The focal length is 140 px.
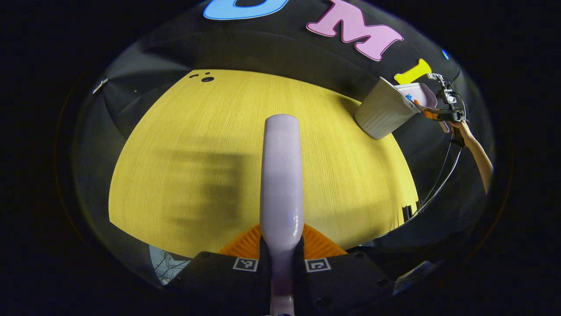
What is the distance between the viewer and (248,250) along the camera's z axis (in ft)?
0.279

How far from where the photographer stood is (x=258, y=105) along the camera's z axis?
1.348 feet

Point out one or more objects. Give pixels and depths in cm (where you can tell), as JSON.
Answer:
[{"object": "pale lilac broom", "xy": [281, 176], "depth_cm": 11.7}, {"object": "bin", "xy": [383, 112], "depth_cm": 40.0}, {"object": "dustpan", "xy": [419, 94]}, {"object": "yellow table", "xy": [183, 145], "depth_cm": 27.9}, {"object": "cable", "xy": [445, 180]}]

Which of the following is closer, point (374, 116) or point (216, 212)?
point (216, 212)

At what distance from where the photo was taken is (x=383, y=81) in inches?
13.66

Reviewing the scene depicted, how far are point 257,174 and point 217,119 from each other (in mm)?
210

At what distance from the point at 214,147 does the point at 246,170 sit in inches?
3.91

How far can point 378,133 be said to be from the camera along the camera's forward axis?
18.25 inches

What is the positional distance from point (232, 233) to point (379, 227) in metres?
0.392

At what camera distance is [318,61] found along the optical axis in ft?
1.512

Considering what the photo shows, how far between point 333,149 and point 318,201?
185 millimetres

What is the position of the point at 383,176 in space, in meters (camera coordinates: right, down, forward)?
(0.368, 0.062, 0.400)

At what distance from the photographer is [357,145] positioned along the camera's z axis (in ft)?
1.433

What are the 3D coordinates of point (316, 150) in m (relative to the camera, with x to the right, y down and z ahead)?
(0.099, -0.031, 0.370)

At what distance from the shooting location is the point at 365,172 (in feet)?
1.250

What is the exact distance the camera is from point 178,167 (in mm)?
249

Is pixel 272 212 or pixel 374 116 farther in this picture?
pixel 374 116

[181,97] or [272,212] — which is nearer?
[272,212]
